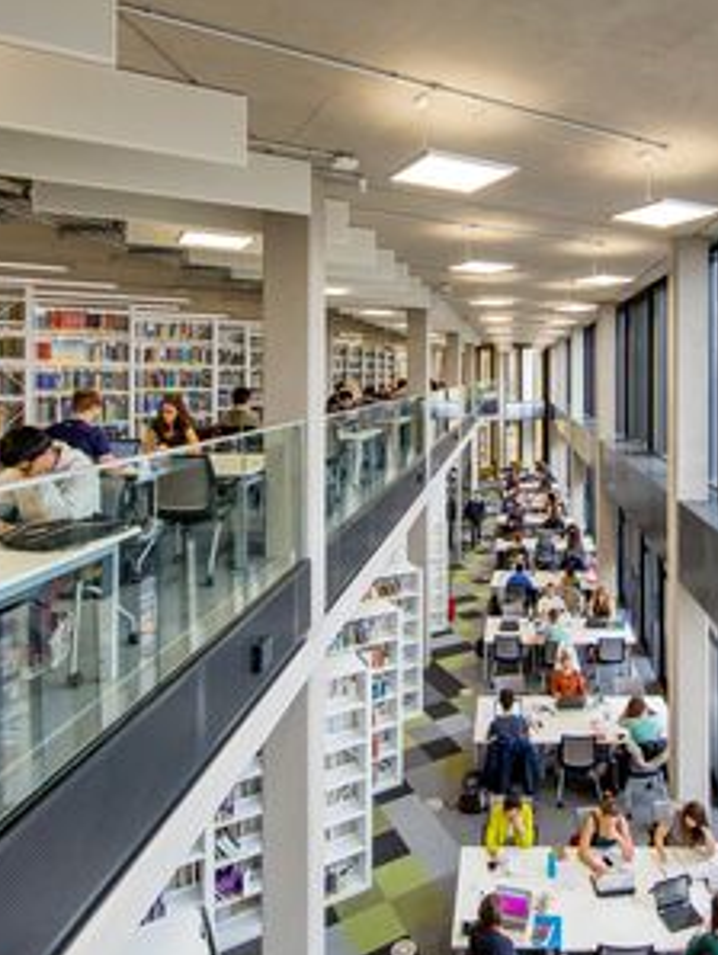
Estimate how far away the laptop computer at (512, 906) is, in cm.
696.7
